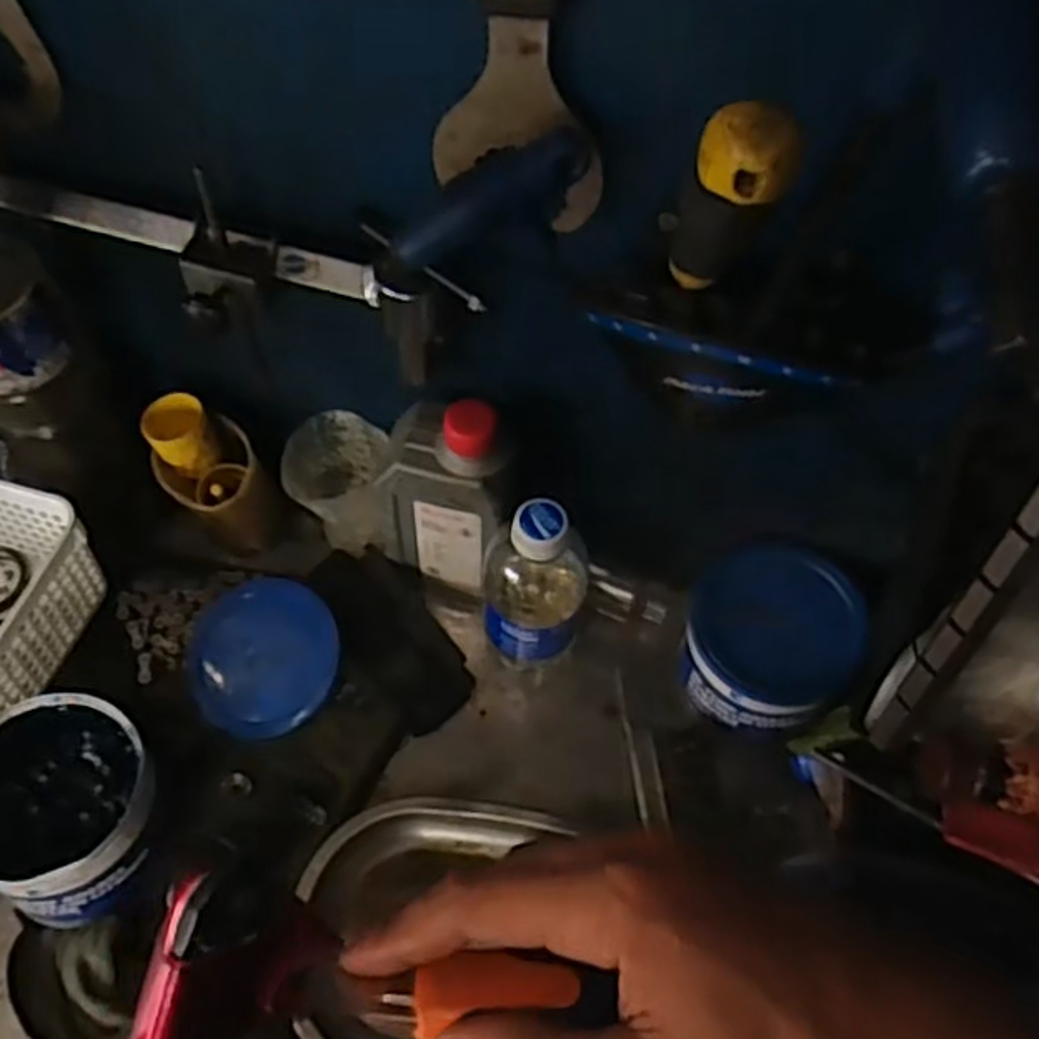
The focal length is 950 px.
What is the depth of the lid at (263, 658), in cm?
61.9
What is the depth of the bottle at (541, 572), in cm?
59.0
